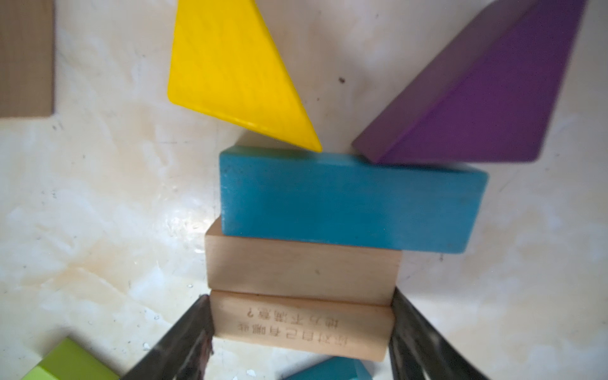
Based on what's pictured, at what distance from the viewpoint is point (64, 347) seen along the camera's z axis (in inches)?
4.57

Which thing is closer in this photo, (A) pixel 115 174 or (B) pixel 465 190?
(B) pixel 465 190

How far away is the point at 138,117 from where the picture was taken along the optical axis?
0.084 metres

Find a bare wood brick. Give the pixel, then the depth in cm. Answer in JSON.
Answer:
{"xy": [301, 332], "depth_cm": 8.7}

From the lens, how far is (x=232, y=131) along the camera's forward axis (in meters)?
0.084

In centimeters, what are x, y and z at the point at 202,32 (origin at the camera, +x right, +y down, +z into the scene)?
(-2.2, -3.3, 5.0)

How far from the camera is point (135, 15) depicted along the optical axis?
74mm

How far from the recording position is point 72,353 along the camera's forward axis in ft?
0.384

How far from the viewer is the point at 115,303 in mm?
111

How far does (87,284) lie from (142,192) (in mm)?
61

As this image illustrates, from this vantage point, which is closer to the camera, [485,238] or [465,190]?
[465,190]

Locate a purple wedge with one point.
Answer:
(477, 96)

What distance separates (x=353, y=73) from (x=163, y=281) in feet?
0.402

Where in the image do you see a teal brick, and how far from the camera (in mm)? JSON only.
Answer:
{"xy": [352, 200], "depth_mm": 73}

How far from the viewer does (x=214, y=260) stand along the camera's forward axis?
0.084m

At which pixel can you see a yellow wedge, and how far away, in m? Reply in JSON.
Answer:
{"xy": [231, 69], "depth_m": 0.052}

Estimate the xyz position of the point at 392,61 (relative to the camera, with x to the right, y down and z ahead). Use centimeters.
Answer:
(3.3, -4.0, 7.5)

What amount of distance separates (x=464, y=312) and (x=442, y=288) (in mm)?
18

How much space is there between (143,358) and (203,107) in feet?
0.230

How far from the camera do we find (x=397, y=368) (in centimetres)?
8.6
